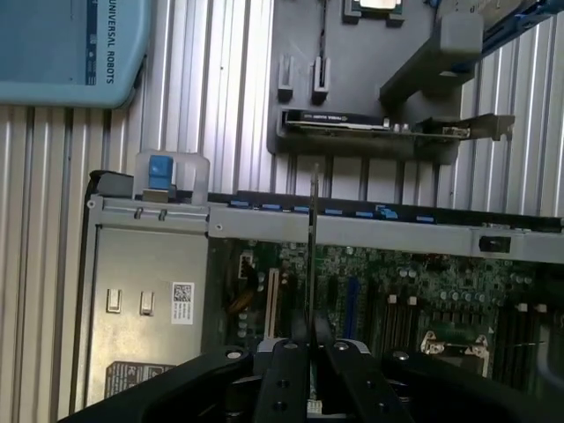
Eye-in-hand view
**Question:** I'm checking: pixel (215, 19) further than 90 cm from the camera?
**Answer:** no

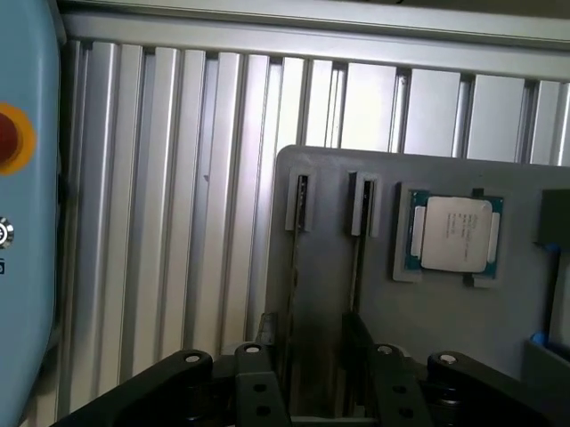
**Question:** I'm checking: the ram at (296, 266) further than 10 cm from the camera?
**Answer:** yes

